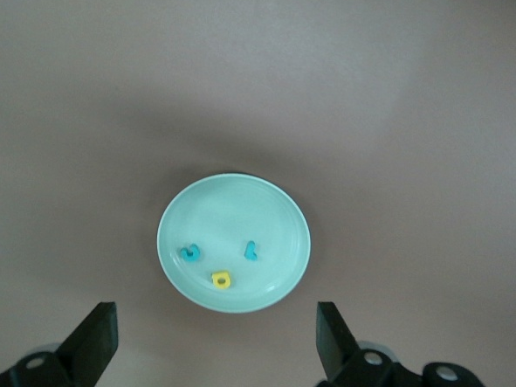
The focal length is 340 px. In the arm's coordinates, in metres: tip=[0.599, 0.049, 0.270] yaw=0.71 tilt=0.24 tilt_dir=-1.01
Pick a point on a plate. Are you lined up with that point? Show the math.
Plate: pixel (233, 236)
Where the gripper would land: (238, 160)
Error right in the image: about -0.009 m
Error up in the image: about -0.104 m
Image right, in the arm's axes = (cos(yaw), sin(yaw)) = (cos(0.71), sin(0.71)) = (0.758, 0.652)
Image up, in the arm's axes = (-sin(yaw), cos(yaw)) = (-0.652, 0.758)
Move = error right * image right + error up * image up = -0.009 * (0.758, 0.652) + (-0.104) * (-0.652, 0.758) = (0.061, -0.085) m
Target = tip + move = (0.599, 0.049) + (0.061, -0.085) = (0.660, -0.036) m
Distance to move = sqrt(0.061^2 + (-0.085)^2) = 0.105 m
Lined up (within 0.02 m)? 0.105 >= 0.02, so no
